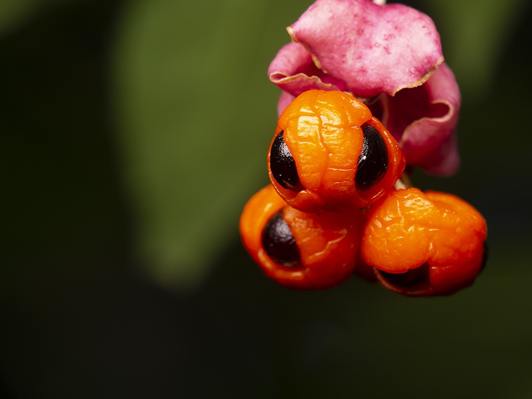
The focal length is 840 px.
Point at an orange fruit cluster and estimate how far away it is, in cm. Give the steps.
Position in the image: (354, 208)
Edges: (269, 159), (474, 276)
Size in the image = sqrt((474 - 269)^2 + (276 - 159)^2) = 236 px
Real size: about 1.2 cm
Distance = focal length * real size / size in the image = 840 * 1.2 / 236 = 4.3 cm
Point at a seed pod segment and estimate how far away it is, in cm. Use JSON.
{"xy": [332, 154], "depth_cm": 3.9}
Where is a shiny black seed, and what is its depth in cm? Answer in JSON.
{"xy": [371, 158], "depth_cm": 4.0}
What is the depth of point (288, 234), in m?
0.04
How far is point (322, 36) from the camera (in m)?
0.04
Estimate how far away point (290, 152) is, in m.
0.04
